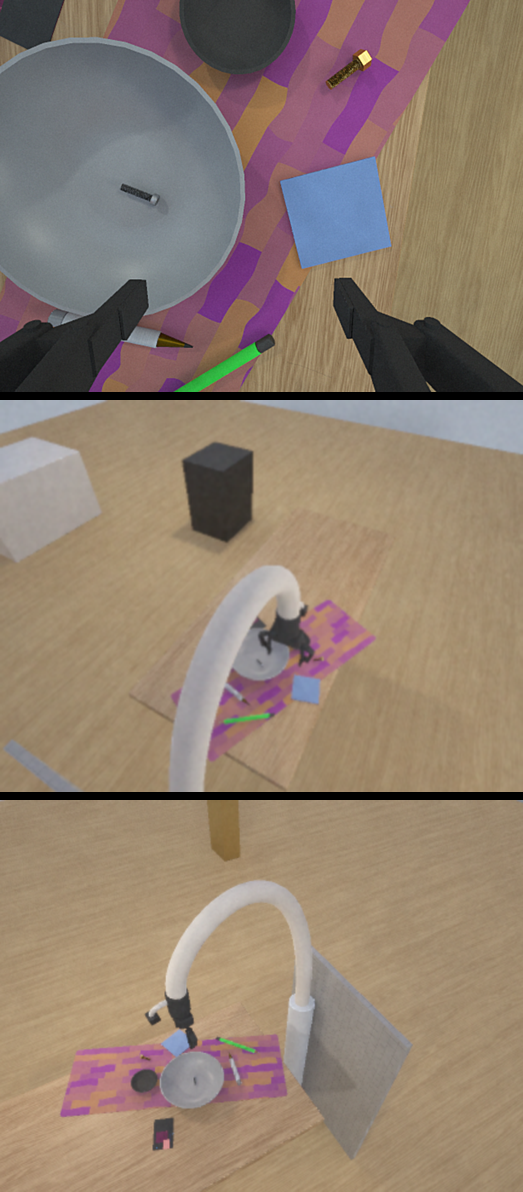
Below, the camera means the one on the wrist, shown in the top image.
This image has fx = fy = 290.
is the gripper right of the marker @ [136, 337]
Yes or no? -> yes
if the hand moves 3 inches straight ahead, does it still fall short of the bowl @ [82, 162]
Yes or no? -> yes
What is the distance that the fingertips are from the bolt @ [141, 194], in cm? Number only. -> 13.5
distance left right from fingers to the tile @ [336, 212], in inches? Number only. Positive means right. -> 2.8
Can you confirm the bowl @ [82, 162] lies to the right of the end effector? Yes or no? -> no
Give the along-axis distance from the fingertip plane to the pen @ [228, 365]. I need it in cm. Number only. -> 10.4
